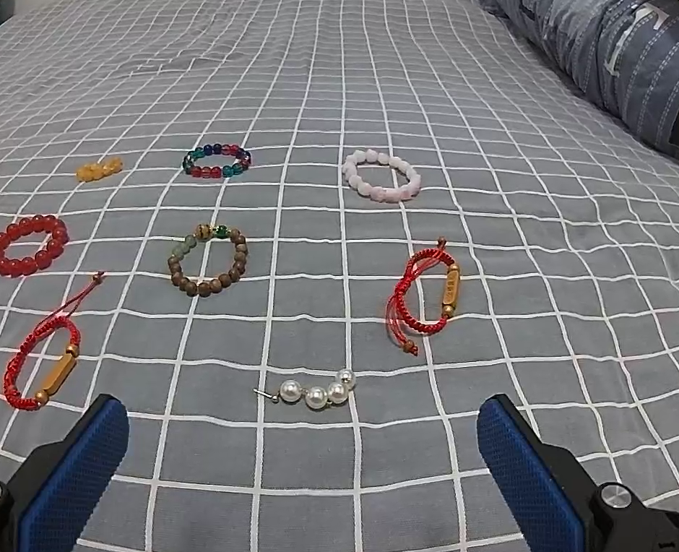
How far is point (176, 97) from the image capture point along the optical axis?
54.2 centimetres

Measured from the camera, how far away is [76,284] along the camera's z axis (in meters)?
0.278

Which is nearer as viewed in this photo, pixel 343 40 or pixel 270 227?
pixel 270 227

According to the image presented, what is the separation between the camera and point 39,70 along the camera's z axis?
68.1cm

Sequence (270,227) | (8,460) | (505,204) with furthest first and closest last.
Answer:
(505,204), (270,227), (8,460)

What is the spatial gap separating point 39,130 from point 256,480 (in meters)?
0.535

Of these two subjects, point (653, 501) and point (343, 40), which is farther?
point (343, 40)

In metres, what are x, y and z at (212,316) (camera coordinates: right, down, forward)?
(-0.079, 0.025, 0.269)

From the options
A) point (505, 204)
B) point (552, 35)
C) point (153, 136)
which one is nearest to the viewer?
point (505, 204)

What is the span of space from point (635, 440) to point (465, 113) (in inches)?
17.39

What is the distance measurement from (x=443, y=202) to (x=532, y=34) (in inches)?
27.74

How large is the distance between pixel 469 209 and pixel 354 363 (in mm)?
186

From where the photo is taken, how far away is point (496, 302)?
295 millimetres

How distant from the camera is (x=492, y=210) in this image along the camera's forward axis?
0.368 meters

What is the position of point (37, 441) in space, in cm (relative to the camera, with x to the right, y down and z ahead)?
(-16.2, 9.1, 18.9)

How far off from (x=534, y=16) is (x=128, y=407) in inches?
37.42

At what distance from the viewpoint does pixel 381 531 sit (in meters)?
0.182

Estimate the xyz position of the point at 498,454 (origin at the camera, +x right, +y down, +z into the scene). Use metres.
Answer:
(0.041, 0.045, 0.102)

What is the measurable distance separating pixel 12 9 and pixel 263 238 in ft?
4.871

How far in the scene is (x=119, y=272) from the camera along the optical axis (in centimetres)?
28.7

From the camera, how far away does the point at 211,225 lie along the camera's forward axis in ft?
1.069

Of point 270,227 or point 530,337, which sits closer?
point 530,337

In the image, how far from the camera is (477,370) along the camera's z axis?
253 mm
